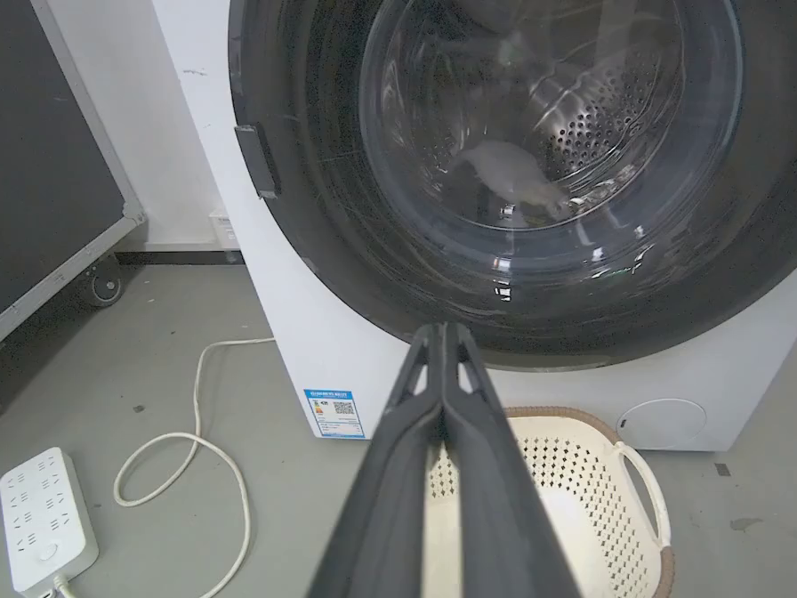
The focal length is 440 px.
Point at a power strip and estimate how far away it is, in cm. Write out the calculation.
Position in the image: (50, 539)
Edges: (6, 538), (86, 514)
Size in the image = √((86 − 6)² + (538 − 514)²) = 84 px
Real size ≈ 11.8 cm
Distance = focal length × real size ÷ size in the image = 440 × 11.8 ÷ 84 = 61.8 cm
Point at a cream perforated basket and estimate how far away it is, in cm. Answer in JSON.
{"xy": [576, 455], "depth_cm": 57.2}
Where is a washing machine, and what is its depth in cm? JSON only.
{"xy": [572, 174], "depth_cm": 43.0}
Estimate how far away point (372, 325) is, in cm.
51.9
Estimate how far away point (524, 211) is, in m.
0.46
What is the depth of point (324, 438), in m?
0.72
